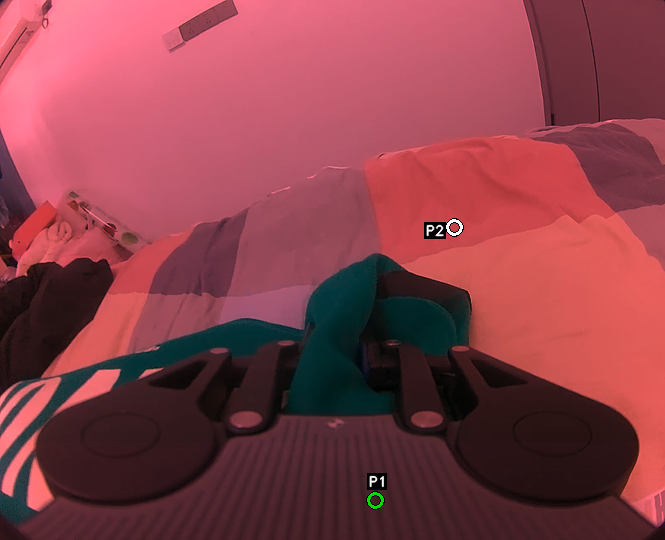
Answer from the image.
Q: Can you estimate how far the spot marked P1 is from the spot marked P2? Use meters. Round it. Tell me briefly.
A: Around 0.23 m.
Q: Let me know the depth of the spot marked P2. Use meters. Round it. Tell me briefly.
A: 0.24 m.
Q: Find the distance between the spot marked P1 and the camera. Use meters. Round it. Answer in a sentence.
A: It's 0.04 m away.
